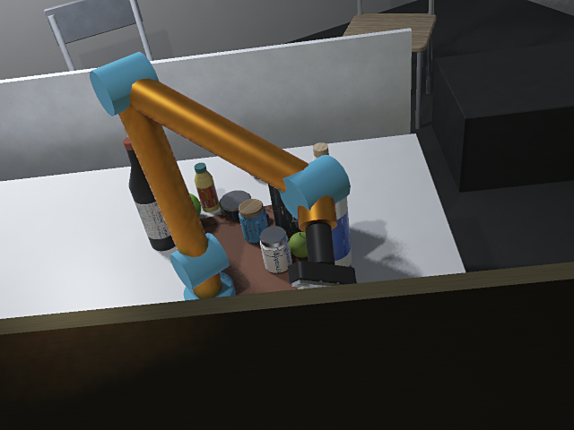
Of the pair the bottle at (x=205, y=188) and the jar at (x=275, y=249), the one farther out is the bottle.
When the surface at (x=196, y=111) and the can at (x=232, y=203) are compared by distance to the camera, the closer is the surface at (x=196, y=111).
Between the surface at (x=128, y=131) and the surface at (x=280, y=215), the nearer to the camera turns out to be the surface at (x=128, y=131).
